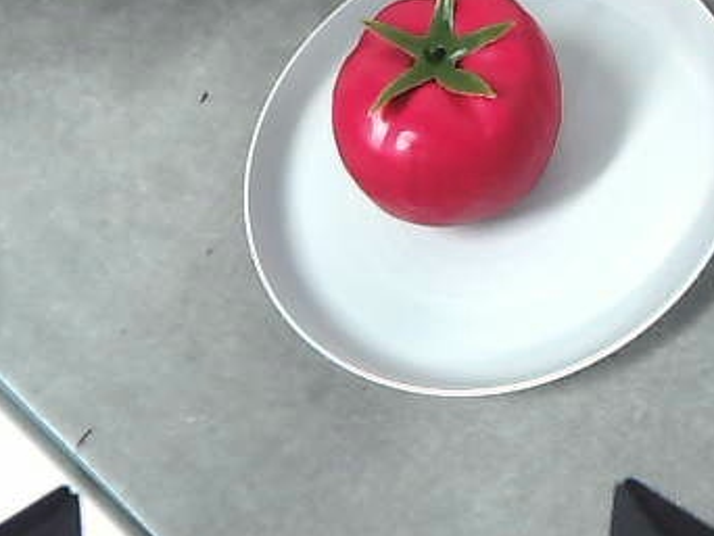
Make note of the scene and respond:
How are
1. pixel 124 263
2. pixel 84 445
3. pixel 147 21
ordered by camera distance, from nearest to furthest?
pixel 84 445
pixel 124 263
pixel 147 21

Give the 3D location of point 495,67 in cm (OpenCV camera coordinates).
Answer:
(4.4, -6.4, 30.1)

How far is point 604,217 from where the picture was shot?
1.097ft

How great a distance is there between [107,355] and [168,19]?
167mm

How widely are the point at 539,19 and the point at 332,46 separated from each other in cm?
8.4

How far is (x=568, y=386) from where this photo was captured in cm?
32.0

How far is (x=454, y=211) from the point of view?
32.0cm

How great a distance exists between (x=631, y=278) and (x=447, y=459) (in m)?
0.09

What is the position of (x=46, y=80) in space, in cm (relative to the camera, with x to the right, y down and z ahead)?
(-15.3, -9.3, 46.8)

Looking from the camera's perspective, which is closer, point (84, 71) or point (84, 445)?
point (84, 445)

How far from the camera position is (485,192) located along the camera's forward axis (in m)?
0.32

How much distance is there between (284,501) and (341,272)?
0.09 m

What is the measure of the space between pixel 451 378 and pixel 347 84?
108mm

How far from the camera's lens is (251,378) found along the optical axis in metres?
0.37

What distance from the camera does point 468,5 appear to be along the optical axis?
314mm

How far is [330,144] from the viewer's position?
386 mm

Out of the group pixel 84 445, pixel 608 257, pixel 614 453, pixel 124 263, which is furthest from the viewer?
pixel 124 263

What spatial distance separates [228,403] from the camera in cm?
36.6

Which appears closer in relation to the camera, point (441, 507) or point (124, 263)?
point (441, 507)

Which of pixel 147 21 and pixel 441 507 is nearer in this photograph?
pixel 441 507

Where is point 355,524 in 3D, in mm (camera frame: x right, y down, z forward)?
(0, 91, 330)

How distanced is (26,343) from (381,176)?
0.640 feet

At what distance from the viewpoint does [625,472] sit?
0.30 meters
